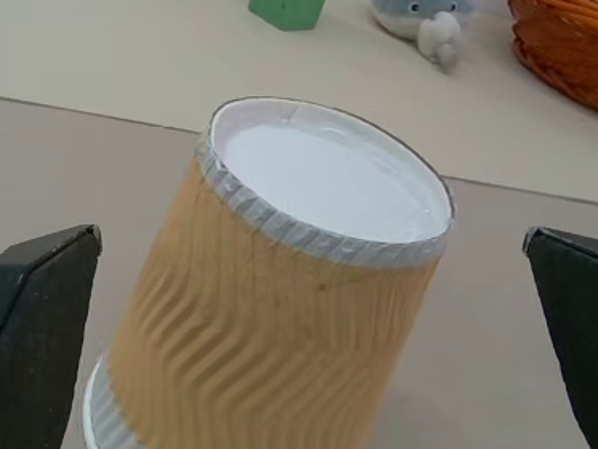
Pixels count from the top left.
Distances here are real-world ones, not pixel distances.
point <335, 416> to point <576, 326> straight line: 5.5 centimeters
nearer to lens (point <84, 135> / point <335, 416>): point <335, 416>
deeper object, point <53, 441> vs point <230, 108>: point <230, 108>
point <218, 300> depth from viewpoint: 11.7 centimeters
